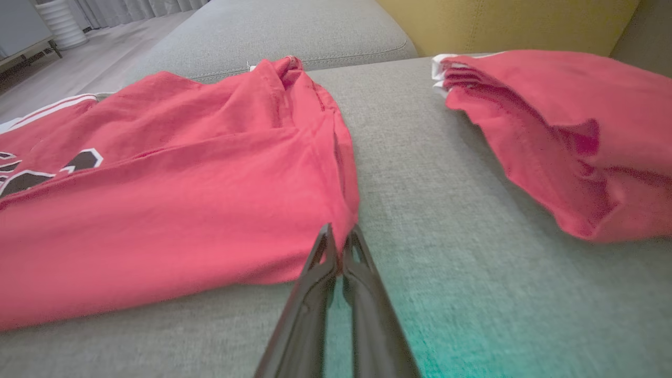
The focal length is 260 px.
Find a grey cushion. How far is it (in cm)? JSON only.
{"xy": [339, 33], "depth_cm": 44.0}
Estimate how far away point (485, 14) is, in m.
0.380
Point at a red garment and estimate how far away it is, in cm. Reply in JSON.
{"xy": [195, 214], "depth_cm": 12.1}
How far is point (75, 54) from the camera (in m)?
2.041
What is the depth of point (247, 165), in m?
0.140
